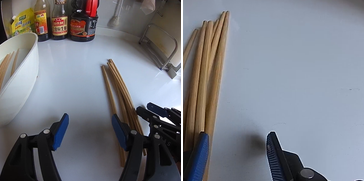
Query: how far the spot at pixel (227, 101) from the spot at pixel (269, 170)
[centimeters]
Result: 6.5
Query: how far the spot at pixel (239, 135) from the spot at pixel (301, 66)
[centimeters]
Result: 8.3
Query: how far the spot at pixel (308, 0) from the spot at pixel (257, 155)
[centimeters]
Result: 20.6
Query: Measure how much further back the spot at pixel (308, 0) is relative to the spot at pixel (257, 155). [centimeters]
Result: 10.1
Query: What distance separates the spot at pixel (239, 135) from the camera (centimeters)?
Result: 13.4
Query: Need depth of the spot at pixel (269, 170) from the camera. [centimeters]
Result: 12.1
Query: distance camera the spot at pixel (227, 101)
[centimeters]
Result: 14.9
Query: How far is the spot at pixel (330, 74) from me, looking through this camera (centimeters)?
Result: 16.4
